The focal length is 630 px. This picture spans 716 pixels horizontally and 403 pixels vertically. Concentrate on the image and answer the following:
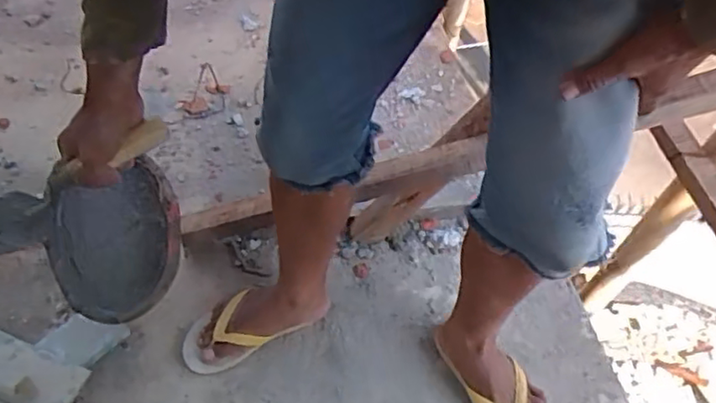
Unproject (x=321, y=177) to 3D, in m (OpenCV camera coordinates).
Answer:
(-0.047, -0.030, 0.784)

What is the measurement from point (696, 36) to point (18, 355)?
0.957m

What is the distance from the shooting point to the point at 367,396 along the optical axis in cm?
99.9

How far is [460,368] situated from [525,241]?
0.343 m

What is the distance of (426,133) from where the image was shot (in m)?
1.387

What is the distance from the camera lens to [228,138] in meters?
1.300

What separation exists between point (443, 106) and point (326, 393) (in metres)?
0.710

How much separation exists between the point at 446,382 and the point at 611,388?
27.8 cm

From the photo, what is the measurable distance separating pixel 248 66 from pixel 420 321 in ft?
2.336

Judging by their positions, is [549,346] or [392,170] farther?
[549,346]

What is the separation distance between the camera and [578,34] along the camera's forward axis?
53.5cm

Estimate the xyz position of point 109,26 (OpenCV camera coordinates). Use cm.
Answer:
(-23.6, -16.7, 57.9)

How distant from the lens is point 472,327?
92.9cm

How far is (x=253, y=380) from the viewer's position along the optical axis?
1.005 meters

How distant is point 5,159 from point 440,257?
0.879 meters

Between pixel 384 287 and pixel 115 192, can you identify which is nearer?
pixel 115 192

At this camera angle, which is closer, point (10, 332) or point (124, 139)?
point (124, 139)

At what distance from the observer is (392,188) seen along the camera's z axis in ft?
3.400

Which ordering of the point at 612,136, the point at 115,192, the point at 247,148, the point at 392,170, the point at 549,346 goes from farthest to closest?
the point at 247,148 → the point at 549,346 → the point at 392,170 → the point at 115,192 → the point at 612,136

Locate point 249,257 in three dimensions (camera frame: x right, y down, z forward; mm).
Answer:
(-197, 101, 1122)

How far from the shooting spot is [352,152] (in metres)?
0.800

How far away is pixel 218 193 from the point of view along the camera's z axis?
1.216 m

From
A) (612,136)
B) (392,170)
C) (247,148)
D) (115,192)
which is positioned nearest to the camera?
(612,136)
